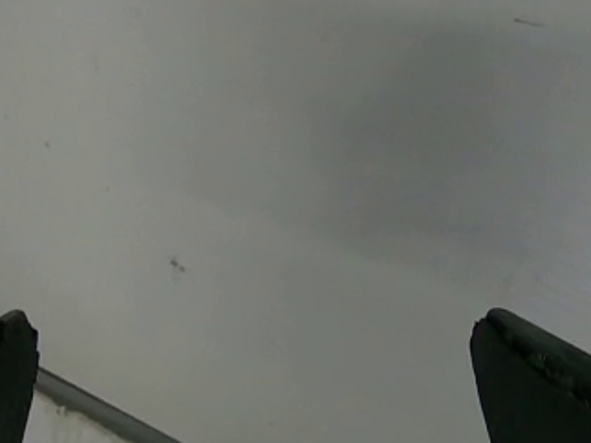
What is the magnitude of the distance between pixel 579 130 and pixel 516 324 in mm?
152

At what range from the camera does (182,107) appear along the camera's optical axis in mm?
333

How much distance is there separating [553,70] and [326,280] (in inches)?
5.24

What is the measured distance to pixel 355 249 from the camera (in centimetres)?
31.9

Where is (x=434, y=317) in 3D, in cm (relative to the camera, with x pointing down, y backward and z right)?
(4.1, -31.3, 5.9)

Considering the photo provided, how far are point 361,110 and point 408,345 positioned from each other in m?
0.107

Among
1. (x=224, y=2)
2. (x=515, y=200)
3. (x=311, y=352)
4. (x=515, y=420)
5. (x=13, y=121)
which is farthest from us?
(x=13, y=121)

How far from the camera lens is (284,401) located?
1.204ft

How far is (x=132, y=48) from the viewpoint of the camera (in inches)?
13.17

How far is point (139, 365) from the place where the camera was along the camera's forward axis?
15.97 inches

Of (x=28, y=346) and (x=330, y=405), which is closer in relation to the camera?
(x=28, y=346)

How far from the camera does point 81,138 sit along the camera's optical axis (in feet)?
1.204

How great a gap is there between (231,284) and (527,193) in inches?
5.89

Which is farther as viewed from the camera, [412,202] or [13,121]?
[13,121]

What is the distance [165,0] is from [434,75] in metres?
0.125

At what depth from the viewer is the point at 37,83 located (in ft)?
1.208

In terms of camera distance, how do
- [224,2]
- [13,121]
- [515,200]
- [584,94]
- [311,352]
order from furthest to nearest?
[13,121] > [311,352] > [224,2] > [515,200] > [584,94]

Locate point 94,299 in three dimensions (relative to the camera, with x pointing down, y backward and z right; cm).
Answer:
(4.4, -40.4, -11.4)

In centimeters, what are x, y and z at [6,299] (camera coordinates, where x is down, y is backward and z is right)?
(4.9, -44.1, -18.1)

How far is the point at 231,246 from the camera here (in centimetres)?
34.8

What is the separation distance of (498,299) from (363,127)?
0.293 ft

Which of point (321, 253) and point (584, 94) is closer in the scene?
point (584, 94)

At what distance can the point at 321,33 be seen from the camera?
0.956ft
